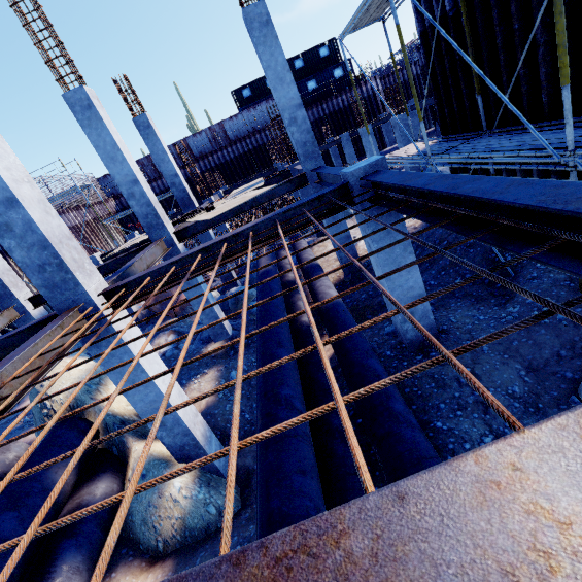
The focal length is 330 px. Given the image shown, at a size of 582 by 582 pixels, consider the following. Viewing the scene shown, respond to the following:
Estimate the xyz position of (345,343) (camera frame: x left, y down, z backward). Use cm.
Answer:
(-102, 97, -611)

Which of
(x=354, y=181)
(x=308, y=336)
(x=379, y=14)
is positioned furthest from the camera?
(x=379, y=14)

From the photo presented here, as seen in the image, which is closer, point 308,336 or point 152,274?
point 152,274

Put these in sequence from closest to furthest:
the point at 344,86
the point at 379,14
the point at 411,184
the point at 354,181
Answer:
1. the point at 411,184
2. the point at 354,181
3. the point at 379,14
4. the point at 344,86

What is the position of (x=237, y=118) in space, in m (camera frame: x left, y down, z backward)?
(5.30, -17.26, -32.87)

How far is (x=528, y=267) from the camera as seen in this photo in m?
6.50

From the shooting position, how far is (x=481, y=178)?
8.44 ft

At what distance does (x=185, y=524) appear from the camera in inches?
238

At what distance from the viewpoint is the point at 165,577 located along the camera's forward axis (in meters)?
5.45

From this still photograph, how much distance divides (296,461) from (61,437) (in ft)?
18.3

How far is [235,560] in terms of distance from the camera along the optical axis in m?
0.83

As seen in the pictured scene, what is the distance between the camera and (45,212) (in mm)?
5055

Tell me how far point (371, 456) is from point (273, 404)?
5.73ft

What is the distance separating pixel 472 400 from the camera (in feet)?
15.5

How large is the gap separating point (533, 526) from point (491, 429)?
14.6 ft

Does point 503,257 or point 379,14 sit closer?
point 503,257

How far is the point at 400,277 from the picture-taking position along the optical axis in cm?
561

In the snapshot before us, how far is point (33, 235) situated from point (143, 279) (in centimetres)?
156

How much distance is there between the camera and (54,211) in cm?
525

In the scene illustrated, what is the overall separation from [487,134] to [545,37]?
2.30m

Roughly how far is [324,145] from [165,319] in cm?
1636

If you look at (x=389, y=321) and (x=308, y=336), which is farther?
(x=389, y=321)

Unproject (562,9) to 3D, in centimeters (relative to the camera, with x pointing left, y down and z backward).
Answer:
(-322, -332, -373)
